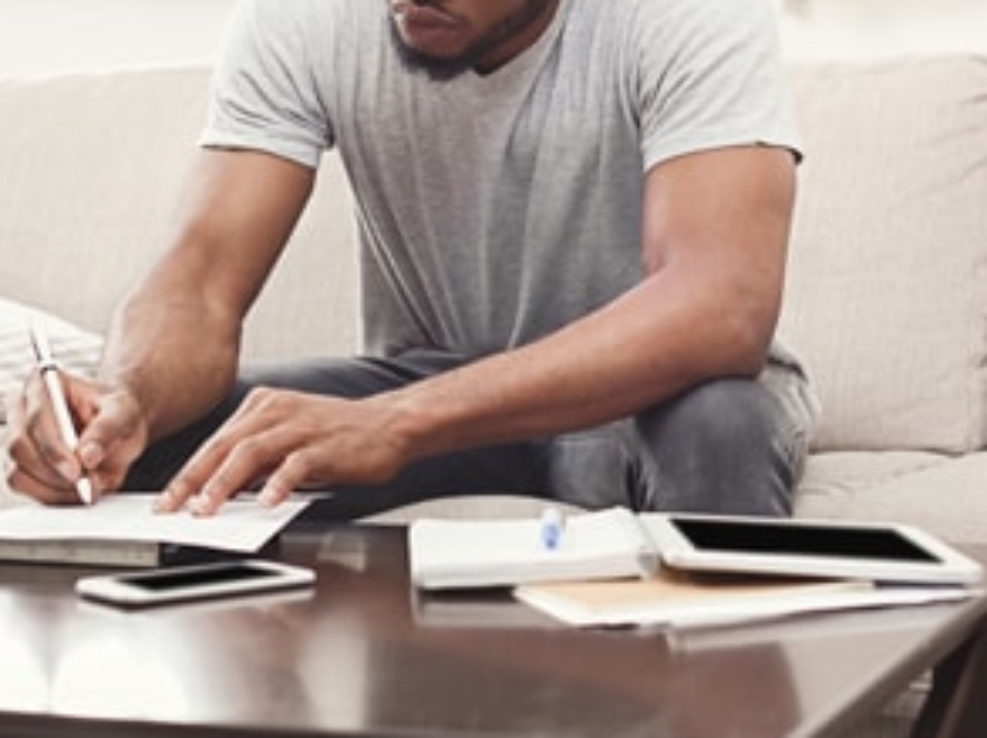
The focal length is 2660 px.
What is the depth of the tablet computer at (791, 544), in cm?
151.1
